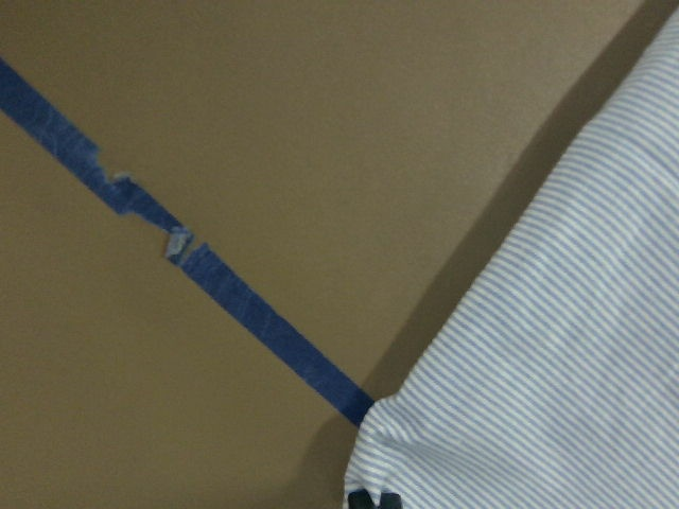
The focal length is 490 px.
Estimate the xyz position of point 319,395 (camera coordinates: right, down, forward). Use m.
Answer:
(-0.006, 0.044, 0.157)

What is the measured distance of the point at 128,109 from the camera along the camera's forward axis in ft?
0.449

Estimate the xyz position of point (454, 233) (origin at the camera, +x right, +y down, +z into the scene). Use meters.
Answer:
(0.037, -0.008, 0.160)

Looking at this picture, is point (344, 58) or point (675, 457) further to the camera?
point (675, 457)

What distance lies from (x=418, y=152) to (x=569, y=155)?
0.049 metres

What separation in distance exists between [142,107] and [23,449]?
0.104m

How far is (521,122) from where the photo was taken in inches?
6.23

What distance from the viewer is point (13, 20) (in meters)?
0.129

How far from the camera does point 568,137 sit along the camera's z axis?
16.4 cm

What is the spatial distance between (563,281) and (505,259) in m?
0.019

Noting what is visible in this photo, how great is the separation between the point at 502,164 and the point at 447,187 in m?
0.020

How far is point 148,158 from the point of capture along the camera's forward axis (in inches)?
5.48

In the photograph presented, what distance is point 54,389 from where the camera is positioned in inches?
5.57

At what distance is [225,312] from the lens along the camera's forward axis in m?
0.148

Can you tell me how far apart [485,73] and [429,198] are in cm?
4.3

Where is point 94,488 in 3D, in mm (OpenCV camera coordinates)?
(-73, 69, 147)

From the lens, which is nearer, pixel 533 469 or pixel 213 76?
pixel 213 76

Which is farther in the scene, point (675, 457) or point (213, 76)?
point (675, 457)

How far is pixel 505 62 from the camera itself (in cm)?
15.5

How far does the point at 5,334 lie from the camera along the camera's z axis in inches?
5.40
